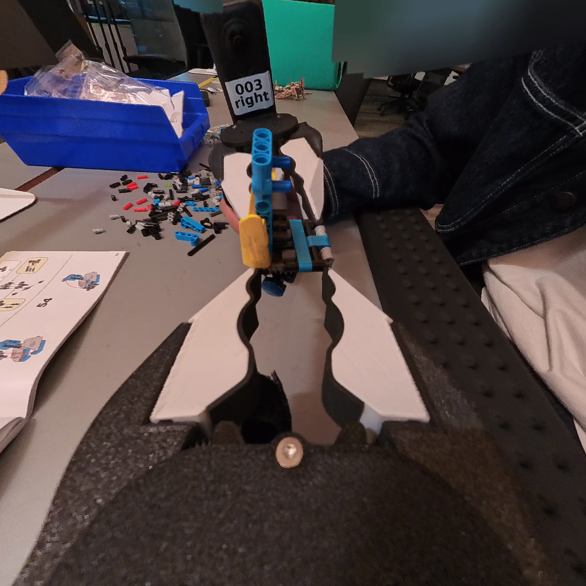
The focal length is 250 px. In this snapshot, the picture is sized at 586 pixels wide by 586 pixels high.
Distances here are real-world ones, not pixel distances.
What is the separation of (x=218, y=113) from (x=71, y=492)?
0.935 metres

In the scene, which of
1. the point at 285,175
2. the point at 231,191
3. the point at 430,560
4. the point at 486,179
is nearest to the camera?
the point at 430,560

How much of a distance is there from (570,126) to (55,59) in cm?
60.4

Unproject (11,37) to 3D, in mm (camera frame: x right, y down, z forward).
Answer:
(-343, -311, 300)

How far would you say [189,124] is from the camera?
0.545 m

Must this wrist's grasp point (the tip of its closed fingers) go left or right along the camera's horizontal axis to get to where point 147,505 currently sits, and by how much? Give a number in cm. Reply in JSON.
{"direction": "left", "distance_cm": 2.6}

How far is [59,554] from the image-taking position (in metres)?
0.042

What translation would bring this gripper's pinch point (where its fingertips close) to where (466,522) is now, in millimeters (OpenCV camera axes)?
(30, 54, -110)

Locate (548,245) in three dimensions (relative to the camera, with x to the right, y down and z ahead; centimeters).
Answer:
(28.1, -5.2, 27.0)

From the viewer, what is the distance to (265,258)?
0.125 meters

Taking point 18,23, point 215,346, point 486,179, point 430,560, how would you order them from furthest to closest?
point 18,23, point 486,179, point 215,346, point 430,560

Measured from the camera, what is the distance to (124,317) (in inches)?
9.03

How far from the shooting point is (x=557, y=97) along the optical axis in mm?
193

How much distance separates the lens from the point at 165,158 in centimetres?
41.9

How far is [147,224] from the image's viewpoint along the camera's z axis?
1.070 feet

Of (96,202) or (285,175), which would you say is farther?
(96,202)

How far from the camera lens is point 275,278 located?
0.144m

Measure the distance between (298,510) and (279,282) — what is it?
4.37 inches

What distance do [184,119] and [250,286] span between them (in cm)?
60.4

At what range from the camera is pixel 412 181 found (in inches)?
13.57

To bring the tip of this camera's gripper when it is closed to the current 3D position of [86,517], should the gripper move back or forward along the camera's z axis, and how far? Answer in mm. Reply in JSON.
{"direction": "back", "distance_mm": 107}

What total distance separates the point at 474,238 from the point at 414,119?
0.198 meters

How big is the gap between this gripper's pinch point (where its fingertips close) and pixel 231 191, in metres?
0.077

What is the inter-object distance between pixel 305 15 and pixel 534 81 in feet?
3.911

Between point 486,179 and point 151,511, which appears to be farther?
point 486,179

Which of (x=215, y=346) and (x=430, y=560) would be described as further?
(x=215, y=346)

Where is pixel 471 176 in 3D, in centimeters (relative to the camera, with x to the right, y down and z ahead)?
(19.6, -12.7, 27.0)
